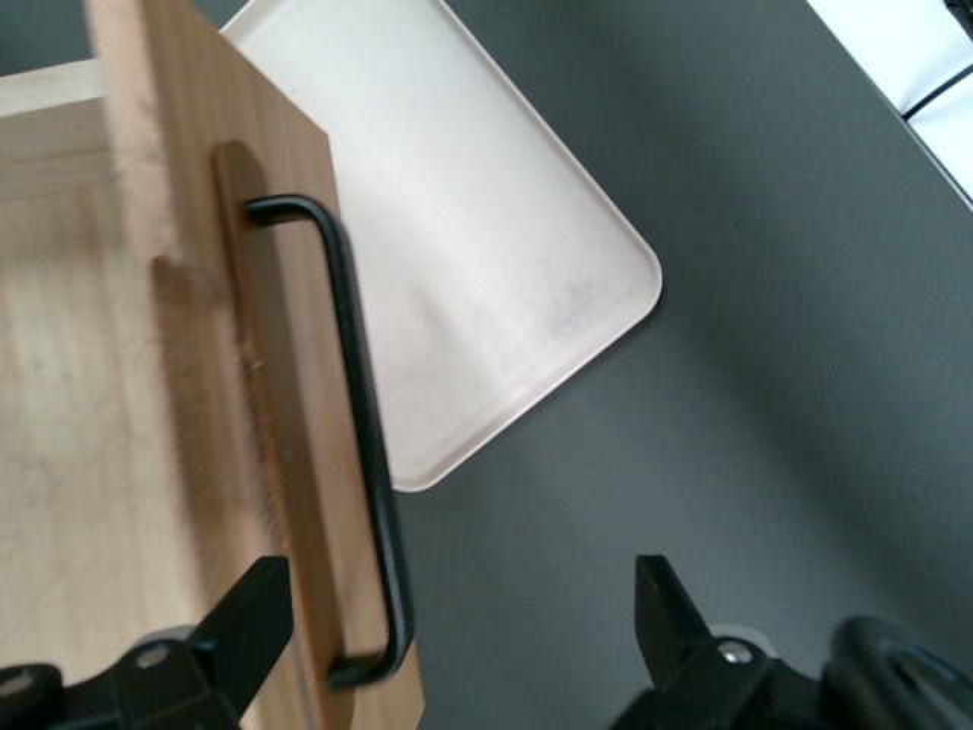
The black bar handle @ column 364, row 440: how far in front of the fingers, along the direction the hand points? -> 3.5 cm
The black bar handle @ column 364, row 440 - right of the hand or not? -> no
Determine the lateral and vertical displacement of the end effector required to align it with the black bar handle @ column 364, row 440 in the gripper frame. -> left by 3.2 cm / up by 2.5 cm
